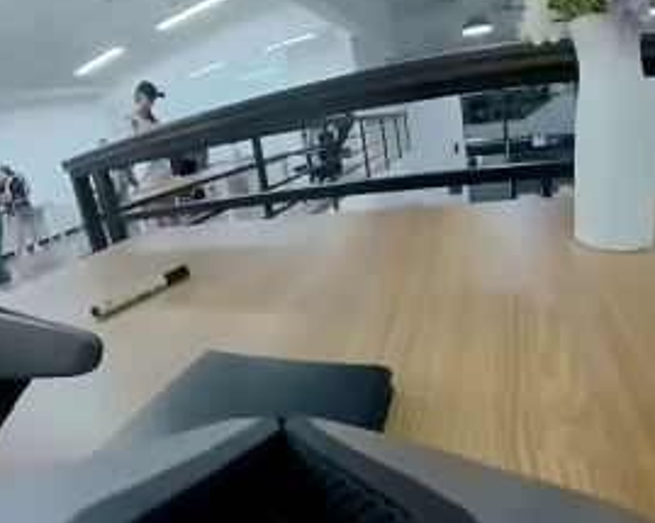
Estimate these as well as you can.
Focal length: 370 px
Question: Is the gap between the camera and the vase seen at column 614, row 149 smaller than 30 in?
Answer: yes

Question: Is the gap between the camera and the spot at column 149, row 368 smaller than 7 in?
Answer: no

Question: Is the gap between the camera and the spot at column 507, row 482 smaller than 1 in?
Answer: no

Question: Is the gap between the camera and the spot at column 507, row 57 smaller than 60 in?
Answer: yes

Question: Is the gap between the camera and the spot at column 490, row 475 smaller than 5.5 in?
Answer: yes

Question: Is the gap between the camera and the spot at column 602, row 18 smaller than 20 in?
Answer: yes

